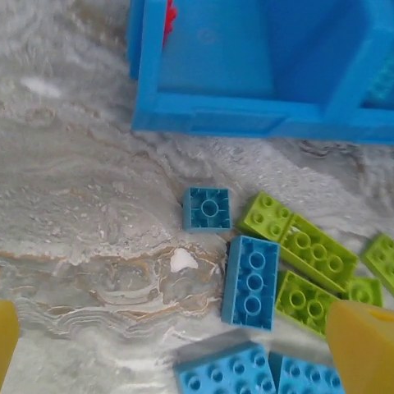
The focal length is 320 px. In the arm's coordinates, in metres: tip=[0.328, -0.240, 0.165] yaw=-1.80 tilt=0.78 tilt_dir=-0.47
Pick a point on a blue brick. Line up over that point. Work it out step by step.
Blue brick: pixel (251, 281)
Spot straight below the gripper: (124, 308)
Gap right in the picture: about 0.091 m
Gap up in the picture: about 0.018 m
Picture right, in the arm's axes = (cos(yaw), sin(yaw)) = (cos(-1.80), sin(-1.80)) = (-0.227, -0.974)
Picture up, in the arm's axes = (-sin(yaw), cos(yaw)) = (0.974, -0.227)
Move = gap right * picture right + gap up * picture up = 0.091 * (-0.227, -0.974) + 0.018 * (0.974, -0.227) = (-0.003, -0.093) m
Goal = tip + move = (0.328, -0.240) + (-0.003, -0.093) = (0.325, -0.333) m
Length of the move = sqrt((-0.003)^2 + (-0.093)^2) = 0.093 m
Lined up before moving (within 0.02 m)? 0.093 >= 0.02, so no
